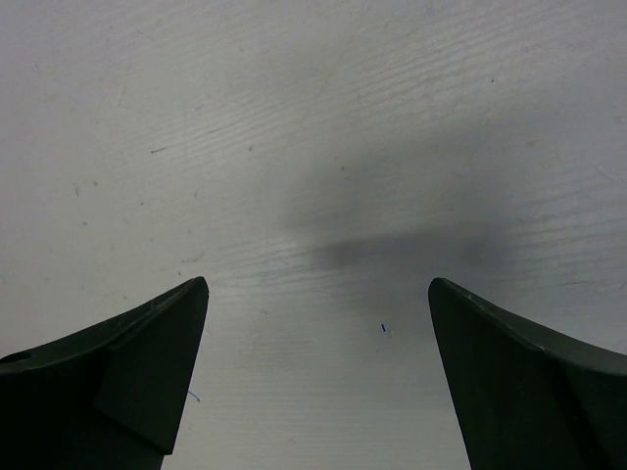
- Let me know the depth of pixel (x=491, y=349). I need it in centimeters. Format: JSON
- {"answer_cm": 9.6}
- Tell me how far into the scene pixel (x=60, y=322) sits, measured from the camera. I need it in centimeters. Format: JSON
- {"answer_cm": 25.2}
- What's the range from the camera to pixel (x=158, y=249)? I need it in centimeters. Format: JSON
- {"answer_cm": 21.0}
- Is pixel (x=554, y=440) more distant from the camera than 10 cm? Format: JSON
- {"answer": false}
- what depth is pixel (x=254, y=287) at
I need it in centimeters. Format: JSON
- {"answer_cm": 19.8}
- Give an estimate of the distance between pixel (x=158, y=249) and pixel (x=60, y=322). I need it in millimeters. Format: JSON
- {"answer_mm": 106}
